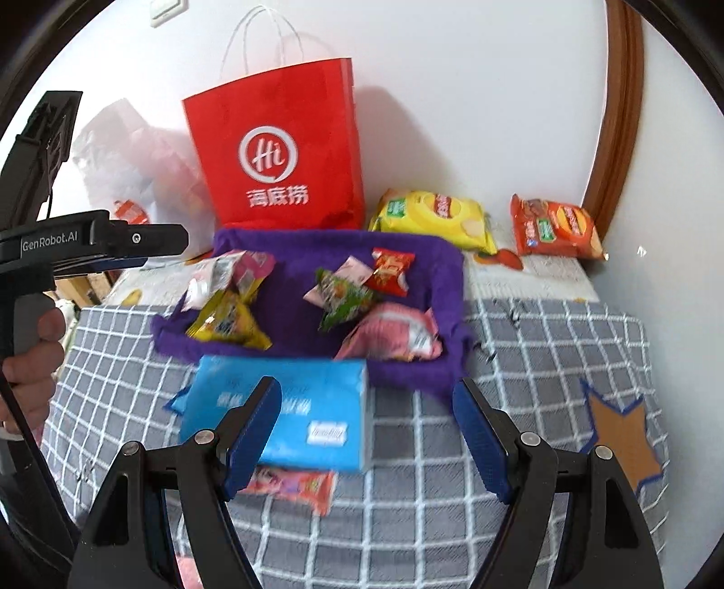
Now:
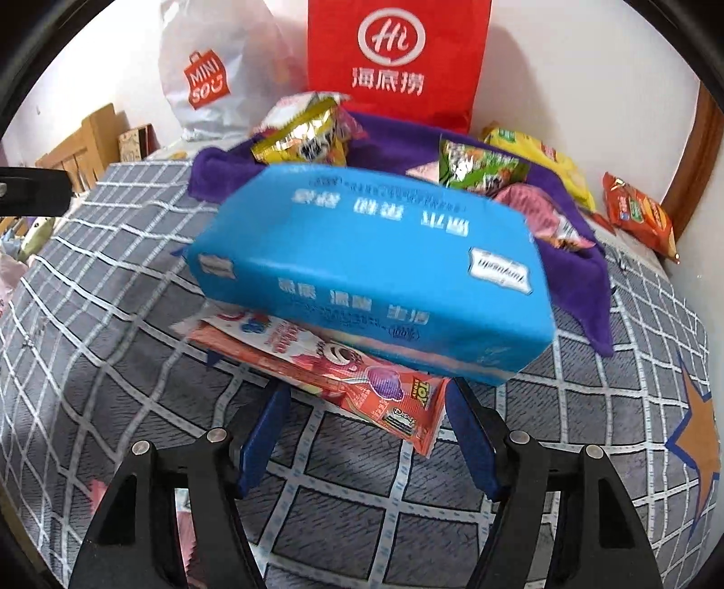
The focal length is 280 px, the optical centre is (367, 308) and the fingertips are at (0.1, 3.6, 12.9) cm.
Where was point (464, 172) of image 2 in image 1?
[335, 308]
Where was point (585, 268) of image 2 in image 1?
[435, 375]
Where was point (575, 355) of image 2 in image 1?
[437, 435]
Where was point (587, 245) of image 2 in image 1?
[436, 354]
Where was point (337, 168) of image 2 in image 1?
[240, 361]
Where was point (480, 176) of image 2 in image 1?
[348, 309]
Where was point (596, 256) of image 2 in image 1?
[451, 355]
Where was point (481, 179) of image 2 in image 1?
[349, 311]
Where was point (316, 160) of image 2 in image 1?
[229, 335]
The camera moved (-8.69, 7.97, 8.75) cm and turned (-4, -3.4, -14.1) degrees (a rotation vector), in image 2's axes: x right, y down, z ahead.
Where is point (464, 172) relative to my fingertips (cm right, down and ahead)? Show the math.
Match in image 1: (335, 308)
Lens distortion: too large to triangulate
Depth by eye ~ 18.8 cm
Right of the camera ~ 7.4 cm
Down from the camera ~ -10.4 cm
Offset = (right, down, depth) - fingertips = (7.4, -10.4, 18.8) - (0.1, 3.6, 12.9) = (7.3, -14.0, 5.9) cm
Between the fingers? no
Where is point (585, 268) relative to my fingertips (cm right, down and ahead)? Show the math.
Match in image 1: (435, 375)
Lens distortion: too large to triangulate
Depth by eye ~ 14.1 cm
Right of the camera ~ 14.3 cm
Down from the camera ~ -2.6 cm
Offset = (right, down, depth) - fingertips = (14.3, -2.6, 14.1) - (0.1, 3.6, 12.9) = (14.2, -6.2, 1.2) cm
Between the fingers? no
